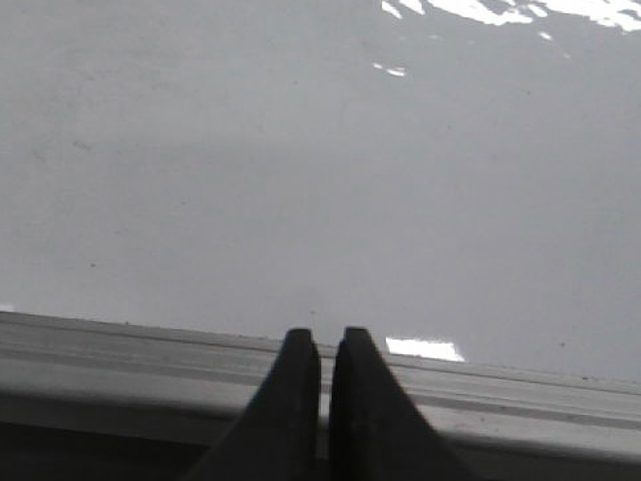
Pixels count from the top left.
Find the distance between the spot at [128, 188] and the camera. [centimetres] 17.0 centimetres
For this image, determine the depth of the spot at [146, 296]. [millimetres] 167 millimetres
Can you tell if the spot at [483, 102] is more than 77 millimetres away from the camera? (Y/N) Y
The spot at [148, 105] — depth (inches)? 6.8 inches
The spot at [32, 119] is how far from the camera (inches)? 6.8 inches
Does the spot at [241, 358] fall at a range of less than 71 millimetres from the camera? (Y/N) N
